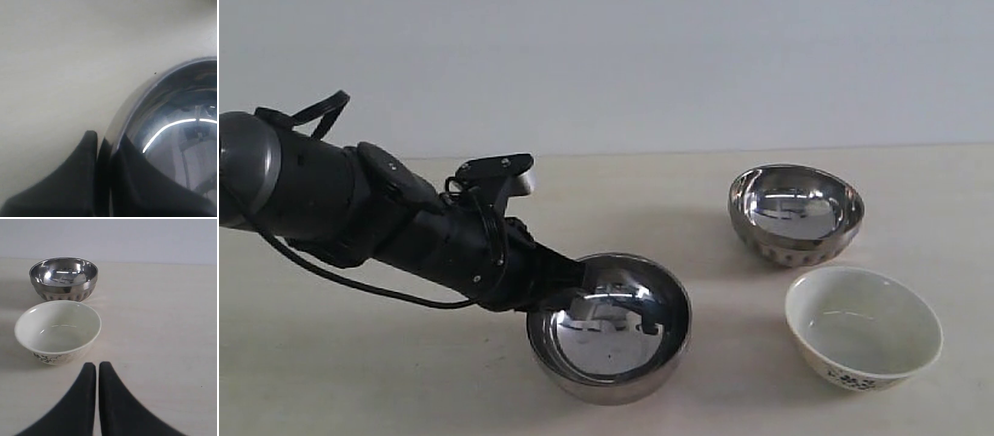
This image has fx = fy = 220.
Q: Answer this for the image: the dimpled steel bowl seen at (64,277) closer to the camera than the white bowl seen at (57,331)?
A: nope
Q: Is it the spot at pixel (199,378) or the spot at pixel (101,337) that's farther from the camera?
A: Of the pair the spot at pixel (199,378) and the spot at pixel (101,337), the one farther out is the spot at pixel (101,337).
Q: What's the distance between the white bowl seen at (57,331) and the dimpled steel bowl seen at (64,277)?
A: Going straight from the white bowl seen at (57,331) to the dimpled steel bowl seen at (64,277) covers 15.0 cm.
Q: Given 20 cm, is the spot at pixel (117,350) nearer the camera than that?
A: nope
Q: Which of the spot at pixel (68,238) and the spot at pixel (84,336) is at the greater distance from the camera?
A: Of the pair the spot at pixel (68,238) and the spot at pixel (84,336), the one farther out is the spot at pixel (68,238).
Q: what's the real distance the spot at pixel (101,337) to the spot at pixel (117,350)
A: Straight-line distance, the spot at pixel (101,337) to the spot at pixel (117,350): 4.1 cm.
